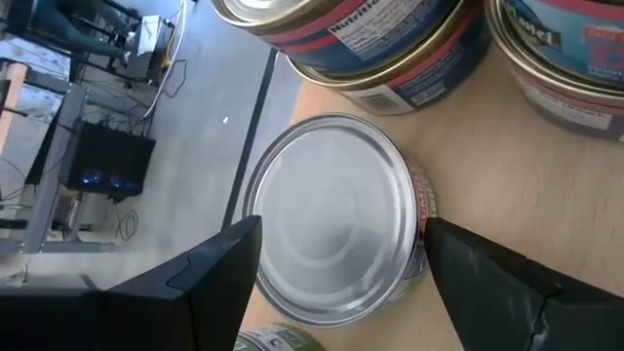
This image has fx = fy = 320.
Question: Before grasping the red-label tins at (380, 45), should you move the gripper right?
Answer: Yes

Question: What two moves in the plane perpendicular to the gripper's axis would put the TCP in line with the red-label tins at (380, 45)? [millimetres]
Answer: Move the gripper 10 millimetres right and 61 millimetres up.

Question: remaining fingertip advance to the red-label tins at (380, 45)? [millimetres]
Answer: Around 10 millimetres to go.

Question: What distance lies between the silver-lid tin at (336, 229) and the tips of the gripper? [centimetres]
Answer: That's about 0.4 centimetres.

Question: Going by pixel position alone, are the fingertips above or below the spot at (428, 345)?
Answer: The fingertips appear above the spot at (428, 345) in the camera image.

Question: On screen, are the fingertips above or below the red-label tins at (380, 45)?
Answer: In the frame, the fingertips are below the red-label tins at (380, 45).

